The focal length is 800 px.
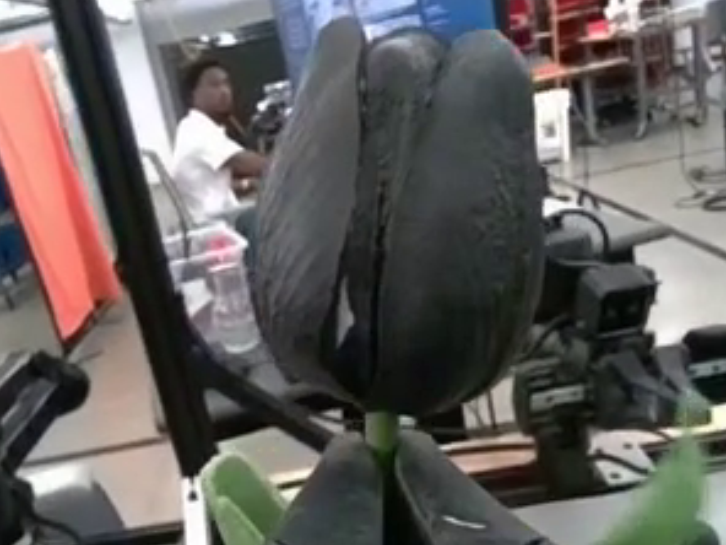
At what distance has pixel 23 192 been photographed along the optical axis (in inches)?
170.01

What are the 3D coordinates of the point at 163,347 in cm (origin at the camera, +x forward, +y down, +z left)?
(75.2, 7.2, 19.4)

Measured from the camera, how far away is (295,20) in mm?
1533

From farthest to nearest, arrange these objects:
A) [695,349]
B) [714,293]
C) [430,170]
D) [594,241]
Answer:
[714,293]
[594,241]
[695,349]
[430,170]

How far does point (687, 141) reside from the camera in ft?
19.164

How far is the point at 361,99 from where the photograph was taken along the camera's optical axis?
98 millimetres

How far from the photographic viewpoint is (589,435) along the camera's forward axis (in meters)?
0.871

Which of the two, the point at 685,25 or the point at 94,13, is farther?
the point at 685,25

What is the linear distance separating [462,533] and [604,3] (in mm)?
5756

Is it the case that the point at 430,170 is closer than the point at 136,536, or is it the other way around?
the point at 430,170

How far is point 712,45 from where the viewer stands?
5489 millimetres

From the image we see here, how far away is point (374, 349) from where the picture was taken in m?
0.095

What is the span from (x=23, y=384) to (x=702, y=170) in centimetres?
546.6

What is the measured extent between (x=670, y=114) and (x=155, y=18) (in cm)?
351.5

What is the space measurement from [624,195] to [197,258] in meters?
4.361

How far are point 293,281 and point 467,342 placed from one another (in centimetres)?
2.2

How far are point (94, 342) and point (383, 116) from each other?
195.54 inches

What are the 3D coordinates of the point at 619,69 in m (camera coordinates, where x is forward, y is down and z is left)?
(5.615, -1.352, -1.712)

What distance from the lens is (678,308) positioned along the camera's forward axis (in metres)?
3.704

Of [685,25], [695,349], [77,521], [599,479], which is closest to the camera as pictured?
[695,349]

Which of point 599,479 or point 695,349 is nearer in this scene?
point 695,349

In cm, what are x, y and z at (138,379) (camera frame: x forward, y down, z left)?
(399.3, 55.0, 116.1)

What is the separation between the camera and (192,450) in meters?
0.775
